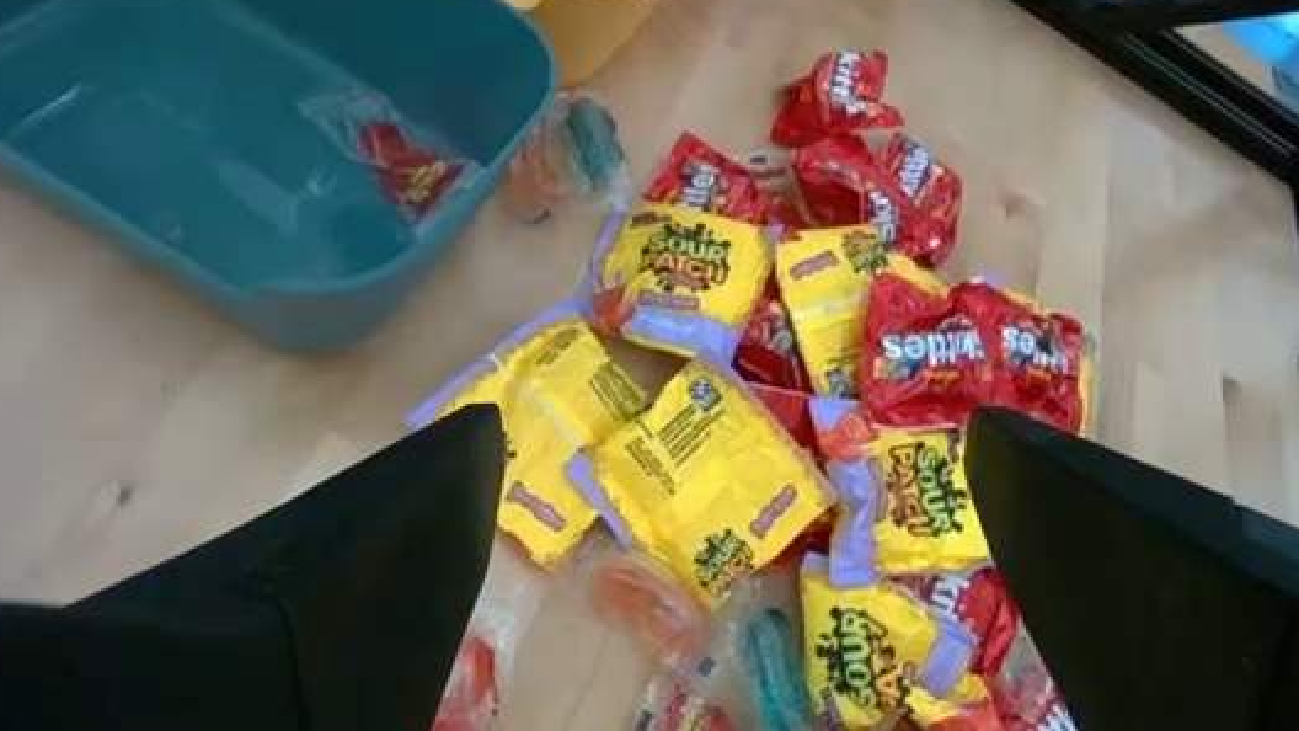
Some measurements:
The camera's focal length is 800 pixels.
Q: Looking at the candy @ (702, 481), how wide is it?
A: 72 mm
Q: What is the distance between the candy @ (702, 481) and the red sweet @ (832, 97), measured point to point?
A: 238 mm
